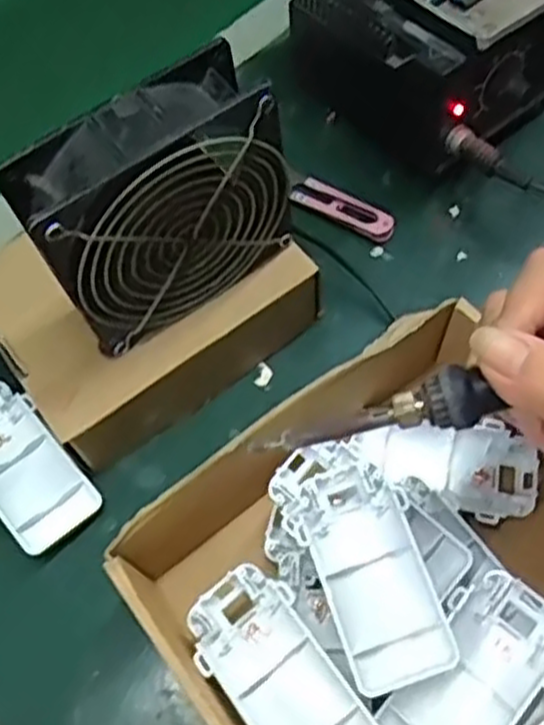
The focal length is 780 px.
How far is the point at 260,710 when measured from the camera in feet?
1.143

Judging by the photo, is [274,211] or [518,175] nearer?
[274,211]

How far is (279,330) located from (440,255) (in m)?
0.119

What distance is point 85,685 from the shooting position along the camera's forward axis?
38.3 centimetres

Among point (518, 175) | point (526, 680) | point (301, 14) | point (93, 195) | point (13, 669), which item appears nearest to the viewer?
point (93, 195)

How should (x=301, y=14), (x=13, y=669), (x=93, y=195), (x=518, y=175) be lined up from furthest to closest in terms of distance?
(x=301, y=14) > (x=518, y=175) > (x=13, y=669) > (x=93, y=195)

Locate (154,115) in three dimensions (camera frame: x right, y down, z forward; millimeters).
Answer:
(-49, -104, 322)

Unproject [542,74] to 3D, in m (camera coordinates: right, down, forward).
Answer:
(0.181, -0.193, 0.510)

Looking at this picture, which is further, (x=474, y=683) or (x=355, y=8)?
(x=355, y=8)

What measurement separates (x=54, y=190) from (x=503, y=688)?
0.289 metres

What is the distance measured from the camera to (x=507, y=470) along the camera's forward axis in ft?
1.343

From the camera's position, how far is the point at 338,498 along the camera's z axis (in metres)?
0.376

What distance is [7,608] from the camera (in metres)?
0.403

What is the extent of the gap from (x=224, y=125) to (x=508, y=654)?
0.262 meters

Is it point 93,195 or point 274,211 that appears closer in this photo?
point 93,195

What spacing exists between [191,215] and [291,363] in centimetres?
13.1

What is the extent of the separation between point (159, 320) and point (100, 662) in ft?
0.559

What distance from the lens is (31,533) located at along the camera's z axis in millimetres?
404

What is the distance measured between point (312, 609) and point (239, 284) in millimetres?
169

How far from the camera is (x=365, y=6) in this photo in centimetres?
47.1

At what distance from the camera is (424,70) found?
0.442 metres

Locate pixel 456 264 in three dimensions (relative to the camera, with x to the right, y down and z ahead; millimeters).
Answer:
(115, -62, 484)

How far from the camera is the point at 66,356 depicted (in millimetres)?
405
